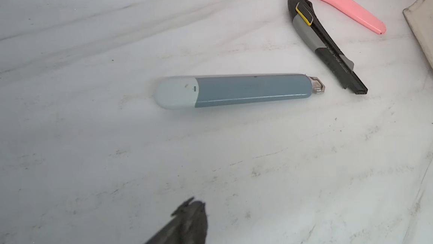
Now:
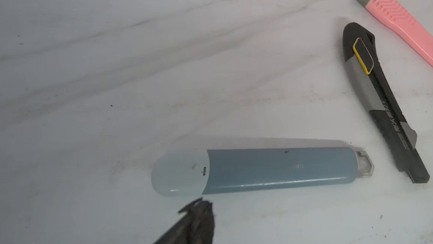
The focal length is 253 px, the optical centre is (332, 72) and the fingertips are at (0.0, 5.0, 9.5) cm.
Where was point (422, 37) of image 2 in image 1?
[348, 3]
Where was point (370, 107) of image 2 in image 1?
[315, 47]
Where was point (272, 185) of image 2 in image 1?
[248, 99]
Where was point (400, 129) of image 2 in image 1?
[340, 60]
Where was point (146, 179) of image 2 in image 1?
[148, 104]
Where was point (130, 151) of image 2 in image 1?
[132, 89]
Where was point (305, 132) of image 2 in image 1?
[268, 70]
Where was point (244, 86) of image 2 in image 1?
[216, 43]
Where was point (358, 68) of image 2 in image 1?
[301, 22]
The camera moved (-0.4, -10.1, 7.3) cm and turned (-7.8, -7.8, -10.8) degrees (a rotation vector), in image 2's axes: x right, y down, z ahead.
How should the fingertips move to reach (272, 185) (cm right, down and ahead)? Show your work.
In image 1: (248, 99)
Lens distortion: small
Without the rotation = (248, 99) rotated by (7.8, 7.8, 10.8) degrees = (285, 52)
Shift in y = 52 − 185 = -133 px
Pixels from centre = 52 − 72 = -20 px
Depth = (focal length × move down − pixels from centre × move ahead) ÷ shift = (253 × (-10.1) − (-20) × 7.3) ÷ (-133) = (-2555.3 − (-146)) ÷ (-133) = -2409.3 ÷ (-133) = 18.1 cm
Right of the camera ≈ -4.3 cm
Down from the camera ≈ 7.5 cm
Offset = (right, down, depth) − fingertips = (-4.3, 7.5, 18.1) − (0.0, 5.0, 9.5) = (-4.3, 2.5, 8.6) cm
Between the fingers? no
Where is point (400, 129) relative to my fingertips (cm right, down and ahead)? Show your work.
In image 1: (340, 60)
Lens distortion: small
Without the rotation = (340, 60) rotated by (7.8, 7.8, 10.8) degrees = (381, 30)
Shift in y = 30 − 129 = -99 px
Pixels from centre = 30 − 72 = -42 px
Depth = (focal length × move down − pixels from centre × move ahead) ÷ shift = (253 × (-10.1) − (-42) × 7.3) ÷ (-99) = (-2555.3 − (-306.6)) ÷ (-99) = -2248.7 ÷ (-99) = 22.7 cm
Right of the camera ≈ 6.1 cm
Down from the camera ≈ 4.8 cm
Offset = (right, down, depth) − fingertips = (6.1, 4.8, 22.7) − (0.0, 5.0, 9.5) = (6.1, -0.2, 13.2) cm
Between the fingers? no
